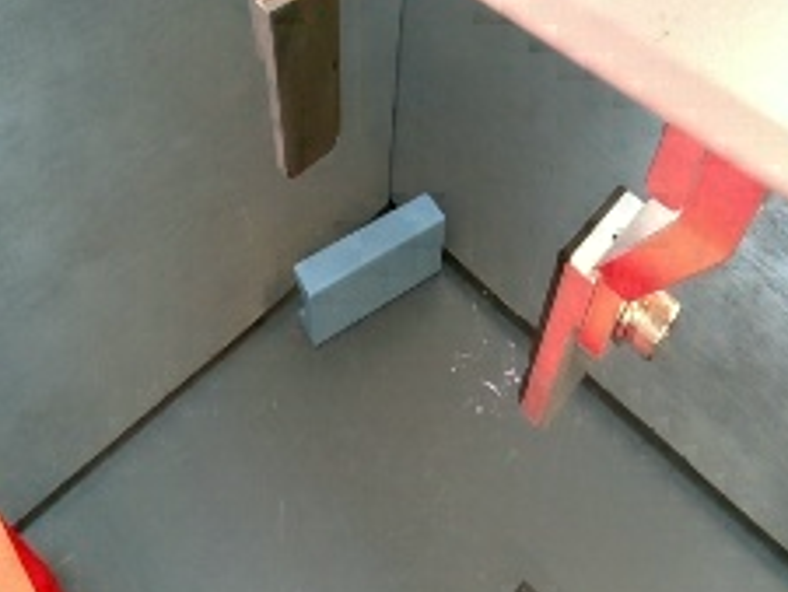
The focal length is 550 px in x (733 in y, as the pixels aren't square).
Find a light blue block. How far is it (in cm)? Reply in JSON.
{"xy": [348, 281], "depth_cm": 34.1}
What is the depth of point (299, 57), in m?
0.157
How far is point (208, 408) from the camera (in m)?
0.336
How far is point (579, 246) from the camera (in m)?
0.111
